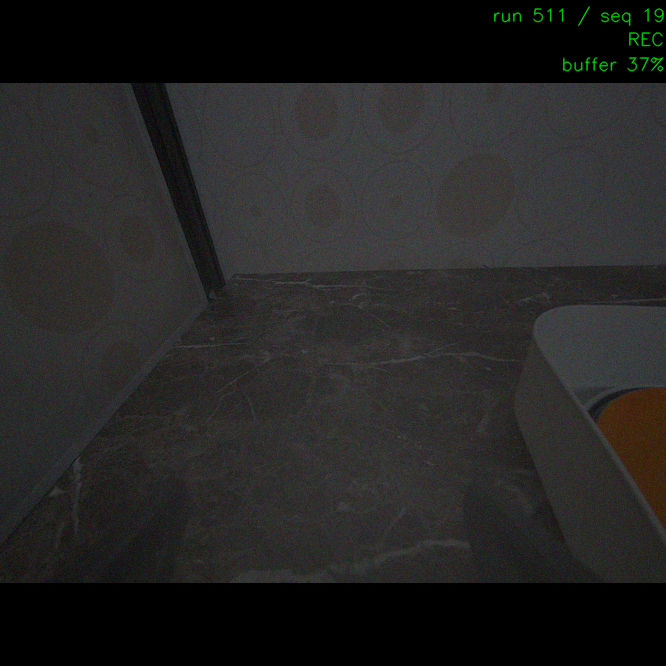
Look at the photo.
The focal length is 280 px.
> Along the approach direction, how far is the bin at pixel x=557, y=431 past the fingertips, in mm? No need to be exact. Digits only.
53
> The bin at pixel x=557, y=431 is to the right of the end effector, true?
yep
